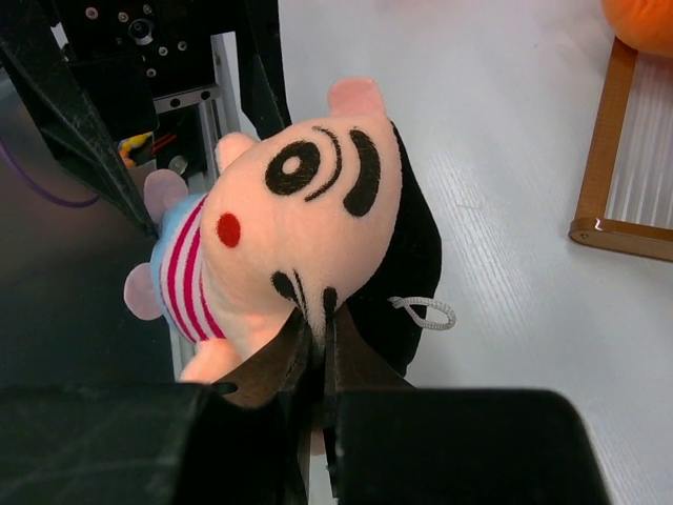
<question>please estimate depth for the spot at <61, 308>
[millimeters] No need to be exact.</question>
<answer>535</answer>
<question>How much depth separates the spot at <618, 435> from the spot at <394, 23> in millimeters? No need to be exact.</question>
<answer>186</answer>
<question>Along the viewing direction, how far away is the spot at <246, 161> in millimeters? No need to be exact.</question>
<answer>147</answer>
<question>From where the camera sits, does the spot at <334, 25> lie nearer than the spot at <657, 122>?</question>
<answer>No.</answer>
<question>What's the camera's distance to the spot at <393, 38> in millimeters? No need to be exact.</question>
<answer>480</answer>
